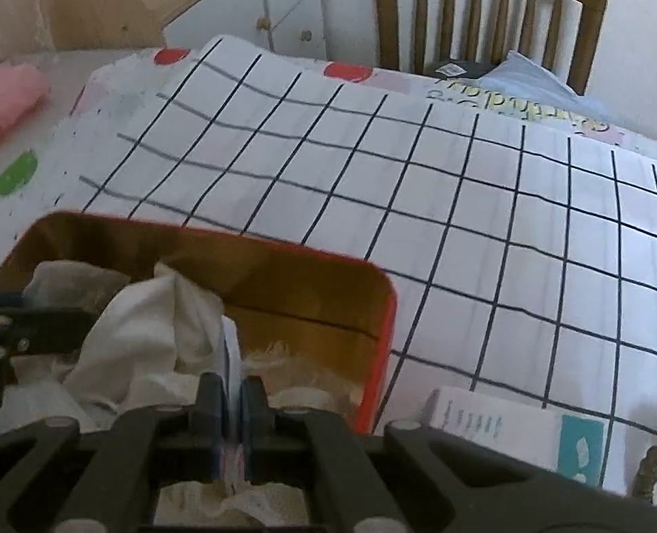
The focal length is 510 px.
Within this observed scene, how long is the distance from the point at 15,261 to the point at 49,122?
252mm

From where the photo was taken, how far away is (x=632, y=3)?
782 millimetres

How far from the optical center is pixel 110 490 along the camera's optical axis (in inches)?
2.42

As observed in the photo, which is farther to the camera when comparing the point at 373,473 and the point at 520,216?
the point at 520,216

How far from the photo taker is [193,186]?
33.2 centimetres

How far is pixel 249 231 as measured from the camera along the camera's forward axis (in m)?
0.306

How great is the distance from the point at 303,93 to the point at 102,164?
0.172 meters

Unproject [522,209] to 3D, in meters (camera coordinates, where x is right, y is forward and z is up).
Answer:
(0.127, 0.311, 0.036)

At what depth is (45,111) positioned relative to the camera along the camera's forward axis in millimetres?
417

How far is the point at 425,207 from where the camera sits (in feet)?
1.031

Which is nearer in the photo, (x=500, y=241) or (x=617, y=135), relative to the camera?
(x=500, y=241)

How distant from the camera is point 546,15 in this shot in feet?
2.619

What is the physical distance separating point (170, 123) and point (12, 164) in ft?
0.476

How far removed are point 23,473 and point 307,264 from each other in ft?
0.533

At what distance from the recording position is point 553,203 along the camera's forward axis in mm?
315

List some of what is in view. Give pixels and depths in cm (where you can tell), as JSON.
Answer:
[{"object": "leaflet", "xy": [516, 438], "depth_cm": 19.6}, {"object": "thin white packet", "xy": [229, 348]}, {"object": "bunched white cloth", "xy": [148, 329], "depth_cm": 19.0}]

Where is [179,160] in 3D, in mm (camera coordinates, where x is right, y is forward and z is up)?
(-107, 353, 78)

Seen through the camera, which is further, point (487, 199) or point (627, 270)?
point (487, 199)
